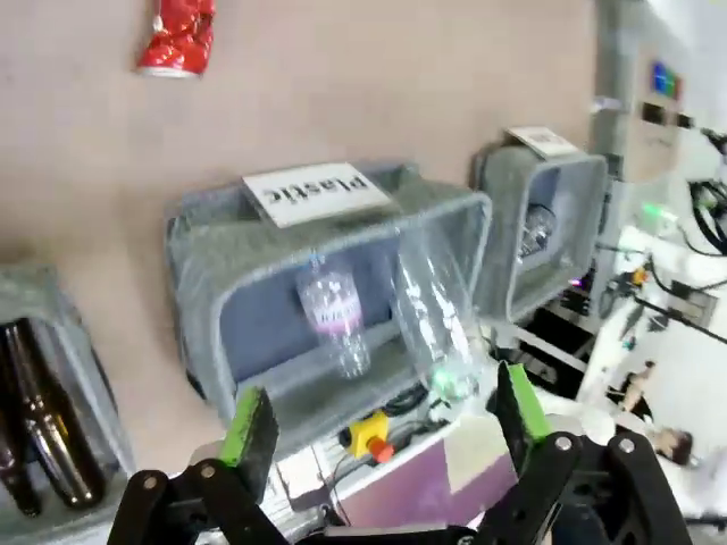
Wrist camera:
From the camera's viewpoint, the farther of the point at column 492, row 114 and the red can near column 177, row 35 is the point at column 492, row 114.
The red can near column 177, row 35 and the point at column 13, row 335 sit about 10 inches from each other.
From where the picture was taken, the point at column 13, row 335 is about 9 inches away.
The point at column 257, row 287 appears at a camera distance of 15 inches.
